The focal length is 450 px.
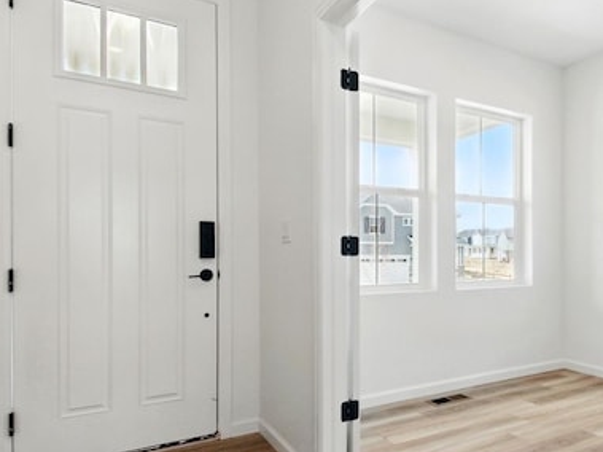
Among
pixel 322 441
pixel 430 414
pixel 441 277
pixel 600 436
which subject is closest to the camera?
pixel 322 441

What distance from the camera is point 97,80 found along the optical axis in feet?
8.72

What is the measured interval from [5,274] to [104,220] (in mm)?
493

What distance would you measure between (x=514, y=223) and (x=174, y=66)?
307 centimetres

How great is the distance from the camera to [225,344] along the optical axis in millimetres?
2789

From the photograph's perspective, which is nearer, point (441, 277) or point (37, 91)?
point (37, 91)

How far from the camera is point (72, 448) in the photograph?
248cm

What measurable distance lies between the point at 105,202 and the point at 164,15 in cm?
113

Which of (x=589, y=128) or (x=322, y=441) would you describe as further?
(x=589, y=128)

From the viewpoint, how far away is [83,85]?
2629 mm

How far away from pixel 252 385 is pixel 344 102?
1.80 m

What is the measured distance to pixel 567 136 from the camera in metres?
4.04

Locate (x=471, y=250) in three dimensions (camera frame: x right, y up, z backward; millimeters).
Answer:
(1513, -220, -3732)

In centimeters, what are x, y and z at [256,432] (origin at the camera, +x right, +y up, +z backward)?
(-26, -129, -279)

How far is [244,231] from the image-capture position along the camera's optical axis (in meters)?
2.88

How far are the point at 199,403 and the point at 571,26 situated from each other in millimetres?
3888

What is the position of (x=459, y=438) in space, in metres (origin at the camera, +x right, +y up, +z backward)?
(0.95, -1.28, -2.47)

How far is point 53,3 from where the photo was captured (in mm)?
2619

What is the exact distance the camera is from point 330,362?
2.02m

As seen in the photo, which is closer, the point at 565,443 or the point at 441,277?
the point at 565,443

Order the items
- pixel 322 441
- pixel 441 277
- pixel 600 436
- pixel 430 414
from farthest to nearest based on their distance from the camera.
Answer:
pixel 441 277 > pixel 430 414 > pixel 600 436 > pixel 322 441

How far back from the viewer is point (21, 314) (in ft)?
8.05

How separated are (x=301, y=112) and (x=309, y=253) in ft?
2.35
